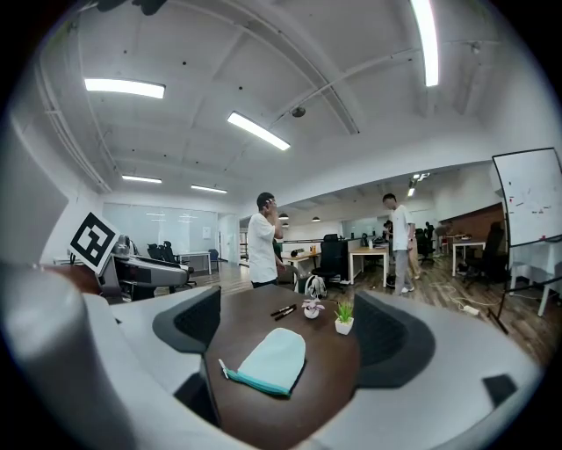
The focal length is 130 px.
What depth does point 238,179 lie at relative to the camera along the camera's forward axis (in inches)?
195.72

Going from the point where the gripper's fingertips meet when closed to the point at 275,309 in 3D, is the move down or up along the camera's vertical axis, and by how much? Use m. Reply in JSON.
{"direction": "down", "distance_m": 0.363}

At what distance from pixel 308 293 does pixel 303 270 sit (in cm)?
63.2

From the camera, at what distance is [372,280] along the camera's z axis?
257.9 cm

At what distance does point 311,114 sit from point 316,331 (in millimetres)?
3270

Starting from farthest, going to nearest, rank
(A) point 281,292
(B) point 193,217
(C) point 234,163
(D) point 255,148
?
(B) point 193,217 → (C) point 234,163 → (D) point 255,148 → (A) point 281,292

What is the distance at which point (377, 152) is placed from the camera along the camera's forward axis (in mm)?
2181

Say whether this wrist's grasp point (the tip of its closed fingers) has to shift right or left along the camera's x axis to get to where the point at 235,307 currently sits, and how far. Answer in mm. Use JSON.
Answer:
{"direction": "left", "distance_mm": 252}

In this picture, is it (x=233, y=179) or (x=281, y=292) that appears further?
(x=233, y=179)

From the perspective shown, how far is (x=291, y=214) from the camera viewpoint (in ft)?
19.103

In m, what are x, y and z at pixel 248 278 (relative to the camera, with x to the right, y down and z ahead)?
(-1.100, 1.567, 3.722)

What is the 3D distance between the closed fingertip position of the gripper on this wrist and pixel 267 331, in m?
0.468

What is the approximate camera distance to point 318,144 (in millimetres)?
3136

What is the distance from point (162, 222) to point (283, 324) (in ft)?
17.610

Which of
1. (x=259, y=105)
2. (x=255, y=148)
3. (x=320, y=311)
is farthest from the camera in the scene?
(x=255, y=148)

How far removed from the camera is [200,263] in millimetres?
4208

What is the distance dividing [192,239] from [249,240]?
4438 mm

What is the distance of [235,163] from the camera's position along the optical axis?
3930mm

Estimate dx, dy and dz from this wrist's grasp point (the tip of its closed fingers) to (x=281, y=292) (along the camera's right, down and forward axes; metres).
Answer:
(-0.016, 0.388, 0.716)

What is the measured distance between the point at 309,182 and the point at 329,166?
2.154 ft

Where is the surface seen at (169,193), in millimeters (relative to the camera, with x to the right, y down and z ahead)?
(-4250, -1174, 3869)

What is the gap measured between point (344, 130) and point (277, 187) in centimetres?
250.9

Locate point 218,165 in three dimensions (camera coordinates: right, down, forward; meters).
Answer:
(-2.246, -2.026, 3.957)

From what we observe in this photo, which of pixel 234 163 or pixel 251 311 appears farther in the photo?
pixel 234 163

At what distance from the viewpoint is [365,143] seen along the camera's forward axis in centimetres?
233.0

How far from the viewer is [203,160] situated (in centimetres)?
354.7

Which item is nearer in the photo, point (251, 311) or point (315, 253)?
point (251, 311)
